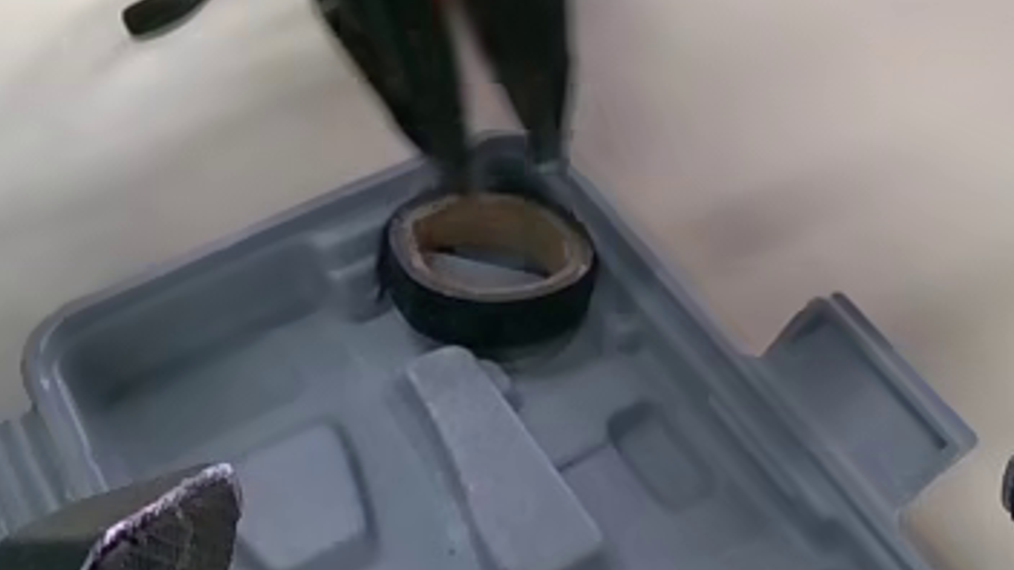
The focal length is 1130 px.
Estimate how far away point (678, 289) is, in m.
0.227
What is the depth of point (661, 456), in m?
0.218
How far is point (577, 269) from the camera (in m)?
0.233
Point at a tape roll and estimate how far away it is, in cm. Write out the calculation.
Position in the image: (488, 306)
Endpoints: (378, 272), (594, 272)
Size in pixels = 594 - 378 = 216 px
Actual size ≈ 4.5 cm
Distance = focal length × actual size / size in pixels = 1130 × 4.5 / 216 = 23.5 cm
